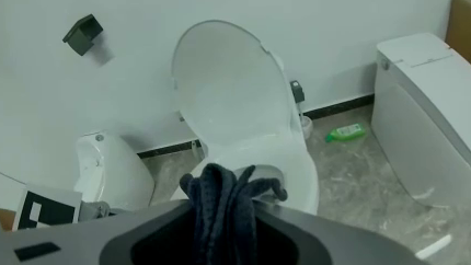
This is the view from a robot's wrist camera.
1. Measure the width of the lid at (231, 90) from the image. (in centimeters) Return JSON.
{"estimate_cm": 31.7}
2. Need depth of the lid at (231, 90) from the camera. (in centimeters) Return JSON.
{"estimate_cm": 49.5}
